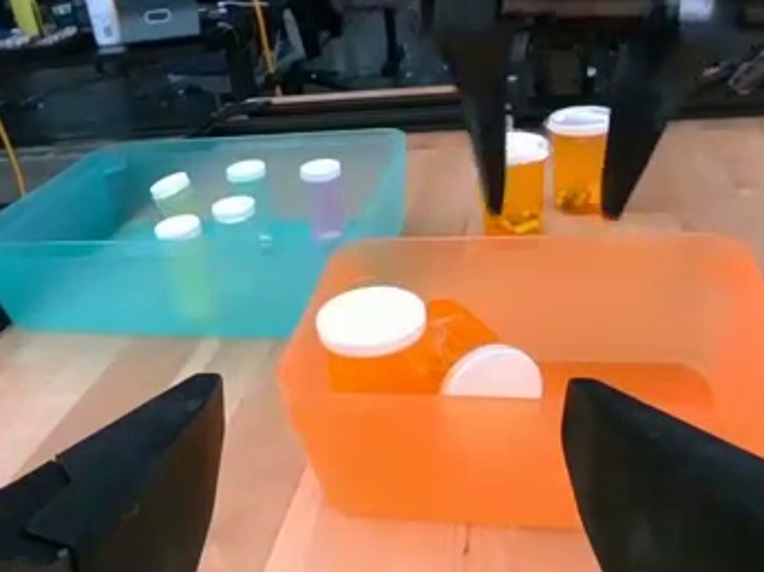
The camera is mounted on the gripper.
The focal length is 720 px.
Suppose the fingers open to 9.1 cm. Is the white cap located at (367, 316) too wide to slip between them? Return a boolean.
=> false
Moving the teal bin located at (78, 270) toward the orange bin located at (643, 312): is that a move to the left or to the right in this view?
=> right
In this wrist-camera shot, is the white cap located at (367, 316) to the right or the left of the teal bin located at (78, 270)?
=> right
